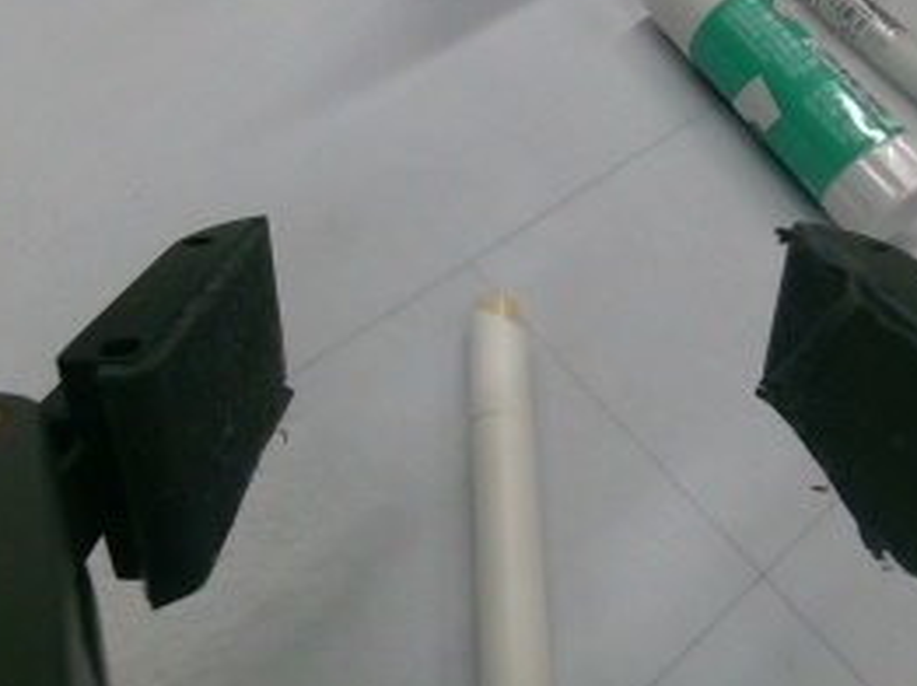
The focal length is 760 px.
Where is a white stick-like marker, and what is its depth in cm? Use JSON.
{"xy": [509, 516], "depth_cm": 14.4}
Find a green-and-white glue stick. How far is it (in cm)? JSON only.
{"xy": [792, 71], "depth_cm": 18.6}
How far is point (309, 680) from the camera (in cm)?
13.4
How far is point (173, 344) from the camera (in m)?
0.079
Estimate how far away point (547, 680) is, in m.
0.134
